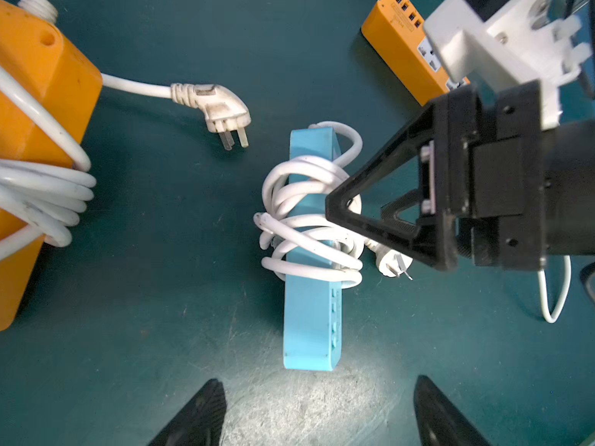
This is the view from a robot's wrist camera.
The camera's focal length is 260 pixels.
<question>Tap the bare orange power strip at (x=25, y=43) on its side farthest from the blue power strip at (x=313, y=298). Does it scoot right or left as the camera sees it?</question>
<answer>right</answer>
<question>Suppose the lens is sharp at the distance of the bare orange power strip at (x=25, y=43). Is the plug at (x=224, y=108) blurry from being behind the focus or in front of the focus?</question>
<answer>behind the focus</answer>
<question>Which way would a fan aimed from the plug at (x=224, y=108) at the bare orange power strip at (x=25, y=43) push the air, left or right as seen by the camera?</question>
<answer>left</answer>
<question>To make 'the plug at (x=224, y=108) is ___ the camera than the bare orange power strip at (x=25, y=43)' false, which would you put in the blank, farther from or closer to?</question>
<answer>closer to</answer>
<question>Plotting raw top-origin pixel (x, y) centers on a standard y-up chart, which point sits nearer the chart's top, the plug at (x=224, y=108) or the blue power strip at (x=313, y=298)?</question>
<answer>the blue power strip</answer>
<question>With y growing downward, would a filter keeping objects whose y is smaller than the y of the bare orange power strip at (x=25, y=43) keep the blue power strip at (x=313, y=298)?</question>
<answer>no</answer>
